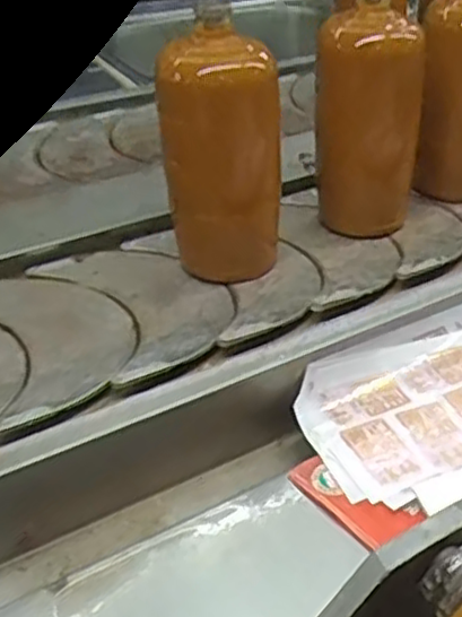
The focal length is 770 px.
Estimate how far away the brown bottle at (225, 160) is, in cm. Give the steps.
Edge pixels: (209, 2), (234, 283)
True size ≈ 20.4 cm
Apparent size = √((234 − 209)² + (283 − 2)²) = 282 px
Depth = focal length × true size ÷ apparent size = 770 × 20.4 ÷ 282 = 55.7 cm
